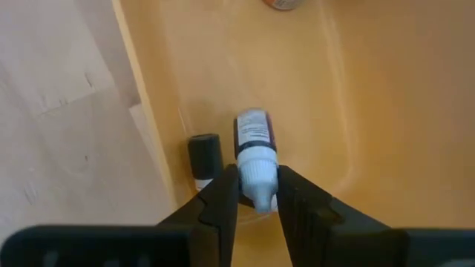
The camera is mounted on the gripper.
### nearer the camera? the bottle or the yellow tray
The bottle

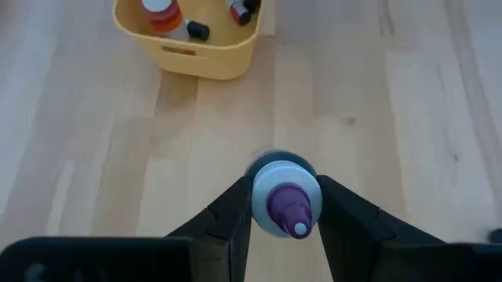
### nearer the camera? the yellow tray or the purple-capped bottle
The purple-capped bottle

